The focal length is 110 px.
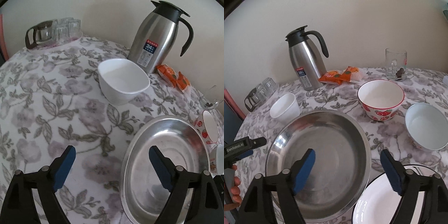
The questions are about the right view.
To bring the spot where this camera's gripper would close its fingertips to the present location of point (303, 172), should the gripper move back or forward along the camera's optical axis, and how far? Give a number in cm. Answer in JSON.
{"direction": "back", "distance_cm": 4.9}

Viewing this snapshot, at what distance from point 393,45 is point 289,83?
23.80 inches

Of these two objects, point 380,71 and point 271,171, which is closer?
point 271,171

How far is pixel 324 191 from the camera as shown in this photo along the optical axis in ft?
0.487

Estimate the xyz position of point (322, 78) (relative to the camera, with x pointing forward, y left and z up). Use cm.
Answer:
(41.1, 5.5, 13.7)

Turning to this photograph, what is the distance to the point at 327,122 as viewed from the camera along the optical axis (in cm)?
24.2

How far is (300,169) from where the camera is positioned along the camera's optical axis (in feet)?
0.240

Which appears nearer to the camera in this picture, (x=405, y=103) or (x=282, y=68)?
(x=405, y=103)

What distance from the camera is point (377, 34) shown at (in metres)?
0.356

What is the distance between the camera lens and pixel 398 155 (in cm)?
17.4

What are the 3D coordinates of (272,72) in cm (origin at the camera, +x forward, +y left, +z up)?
(60.1, 44.0, 28.2)

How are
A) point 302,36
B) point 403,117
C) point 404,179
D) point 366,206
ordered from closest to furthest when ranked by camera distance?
point 404,179 → point 366,206 → point 403,117 → point 302,36

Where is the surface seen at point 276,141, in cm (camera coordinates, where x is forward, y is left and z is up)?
(22.9, 15.0, -6.9)

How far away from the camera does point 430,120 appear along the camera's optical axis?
17.2 cm

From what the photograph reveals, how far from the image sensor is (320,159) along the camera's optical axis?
0.197 meters

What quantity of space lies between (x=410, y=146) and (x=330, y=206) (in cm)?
19.8

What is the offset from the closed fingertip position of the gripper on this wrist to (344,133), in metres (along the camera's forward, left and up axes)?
(0.085, -0.004, 0.005)

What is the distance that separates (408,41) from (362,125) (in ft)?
1.492

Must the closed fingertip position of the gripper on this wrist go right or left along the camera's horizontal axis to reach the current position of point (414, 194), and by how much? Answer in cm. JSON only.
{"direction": "right", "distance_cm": 3.1}

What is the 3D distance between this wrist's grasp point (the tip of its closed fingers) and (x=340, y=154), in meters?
0.073

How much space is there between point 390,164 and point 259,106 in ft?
2.371

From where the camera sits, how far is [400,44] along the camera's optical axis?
35.0cm

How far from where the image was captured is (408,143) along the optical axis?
0.600 ft

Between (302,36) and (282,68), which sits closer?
(302,36)

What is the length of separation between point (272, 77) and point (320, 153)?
685mm

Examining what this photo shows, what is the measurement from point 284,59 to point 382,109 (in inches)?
24.11

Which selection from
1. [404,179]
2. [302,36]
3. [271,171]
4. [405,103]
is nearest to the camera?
[404,179]
